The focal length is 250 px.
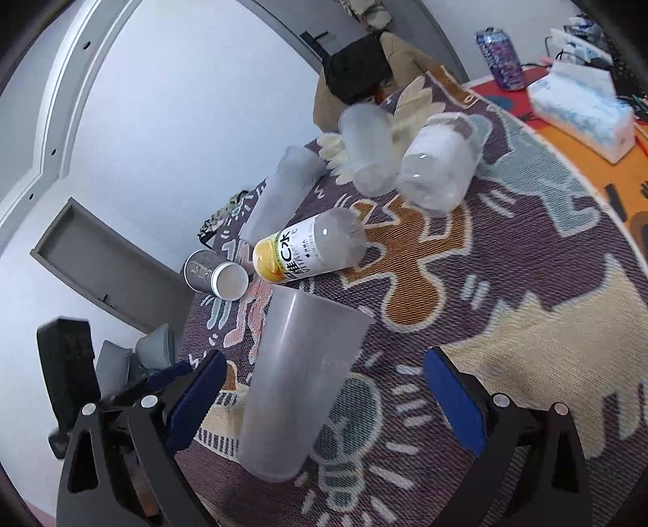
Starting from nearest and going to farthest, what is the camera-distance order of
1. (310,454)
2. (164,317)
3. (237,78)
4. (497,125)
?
(310,454), (497,125), (237,78), (164,317)

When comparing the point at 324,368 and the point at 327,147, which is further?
the point at 327,147

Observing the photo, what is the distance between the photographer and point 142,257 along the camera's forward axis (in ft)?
7.426

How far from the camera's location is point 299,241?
0.247 meters

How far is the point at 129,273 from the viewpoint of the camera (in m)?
2.077

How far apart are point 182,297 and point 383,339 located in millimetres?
2959

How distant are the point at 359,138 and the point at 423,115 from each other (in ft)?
0.492

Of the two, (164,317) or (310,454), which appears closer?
(310,454)

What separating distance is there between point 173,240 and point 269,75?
75.13 inches

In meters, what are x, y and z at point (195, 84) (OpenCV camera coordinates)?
(-0.885, -1.328, 1.142)

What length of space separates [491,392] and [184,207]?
244.0cm

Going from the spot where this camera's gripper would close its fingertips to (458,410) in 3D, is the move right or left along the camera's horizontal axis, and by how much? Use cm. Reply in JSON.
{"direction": "right", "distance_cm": 4.9}

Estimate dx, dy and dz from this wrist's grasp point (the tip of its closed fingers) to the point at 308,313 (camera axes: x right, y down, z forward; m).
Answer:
(-0.011, -0.014, 0.025)

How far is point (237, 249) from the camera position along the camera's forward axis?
1.713ft

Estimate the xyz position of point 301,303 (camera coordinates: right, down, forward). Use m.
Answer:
(-0.014, 0.016, 0.154)

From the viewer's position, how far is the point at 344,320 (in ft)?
0.527

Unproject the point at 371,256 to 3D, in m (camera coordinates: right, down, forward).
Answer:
(0.049, -0.022, 0.256)

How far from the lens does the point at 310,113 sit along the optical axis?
1423 millimetres

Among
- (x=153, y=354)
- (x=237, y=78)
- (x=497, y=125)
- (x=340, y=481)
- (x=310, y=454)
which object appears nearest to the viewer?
(x=340, y=481)

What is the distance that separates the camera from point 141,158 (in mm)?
1512

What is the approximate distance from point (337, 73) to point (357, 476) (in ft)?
3.487

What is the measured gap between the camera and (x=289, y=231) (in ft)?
0.862

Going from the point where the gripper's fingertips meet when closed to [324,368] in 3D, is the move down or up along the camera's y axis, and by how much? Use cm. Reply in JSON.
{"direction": "down", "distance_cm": 2.4}

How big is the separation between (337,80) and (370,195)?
2.487 feet

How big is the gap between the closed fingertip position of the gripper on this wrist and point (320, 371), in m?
0.039

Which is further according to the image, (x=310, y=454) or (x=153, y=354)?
(x=153, y=354)

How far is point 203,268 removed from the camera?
15.32 inches
